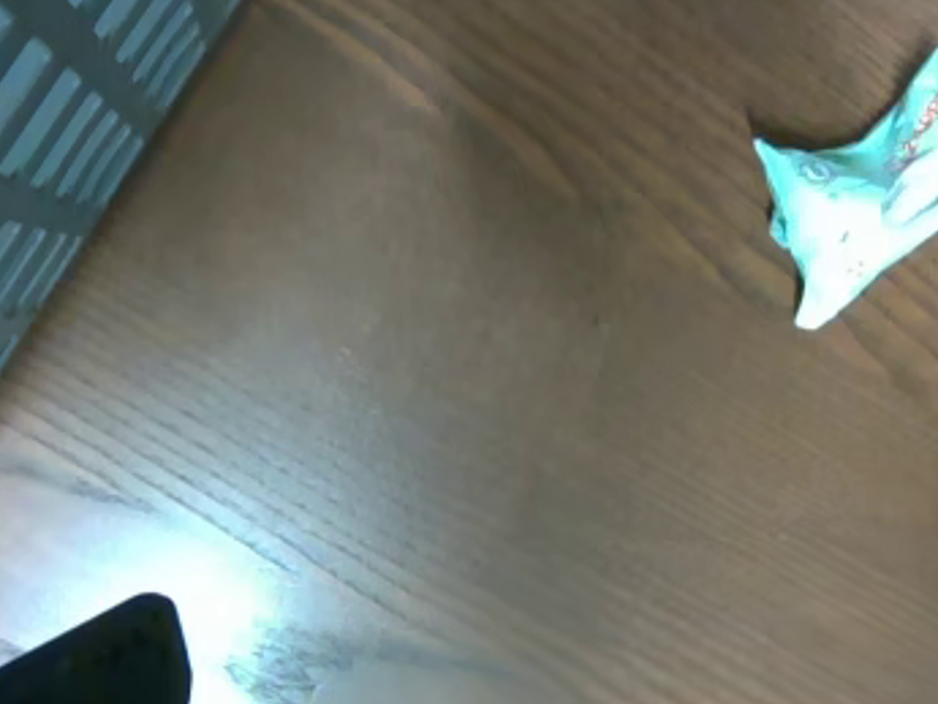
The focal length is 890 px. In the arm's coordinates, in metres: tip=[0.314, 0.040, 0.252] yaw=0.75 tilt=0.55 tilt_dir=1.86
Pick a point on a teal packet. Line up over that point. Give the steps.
Teal packet: at (874, 194)
Where the gripper would land: (423, 440)
Gap right in the picture ≈ 0.177 m
Gap up in the picture ≈ 0.102 m
Picture right, in the arm's axes = (cos(yaw), sin(yaw)) = (cos(0.75), sin(0.75)) = (0.732, 0.682)
Picture up, in the arm's axes = (-sin(yaw), cos(yaw)) = (-0.682, 0.732)
Move = gap right * picture right + gap up * picture up = 0.177 * (0.732, 0.682) + 0.102 * (-0.682, 0.732) = (0.060, 0.195) m
New position = tip + move = (0.314, 0.040) + (0.060, 0.195) = (0.374, 0.235) m
Length of the move = sqrt(0.060^2 + 0.195^2) = 0.204 m
Lined up before the move (within 0.02 m)? 0.204 >= 0.02, so no
